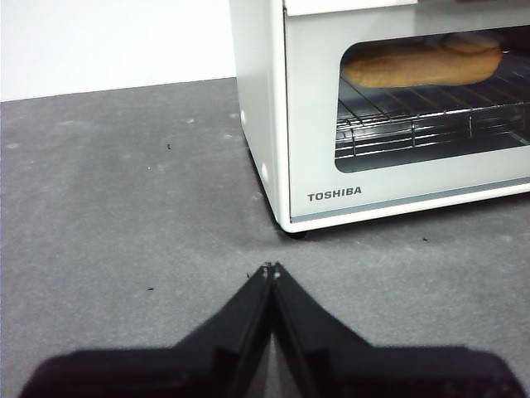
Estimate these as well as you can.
**how much further forward from the jaw tips to the rack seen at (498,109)
Measure in metres. No need to be exact. Tell me briefly.**
About 0.19 metres.

**left or right for the rack
Tell me briefly.**
For the rack, it's right.

**Up or down, and how much, to bring the fingers in line with the rack in the wrist camera picture, in metres? No need to be exact. Tell me briefly.**
0.03 metres up in the wrist view.

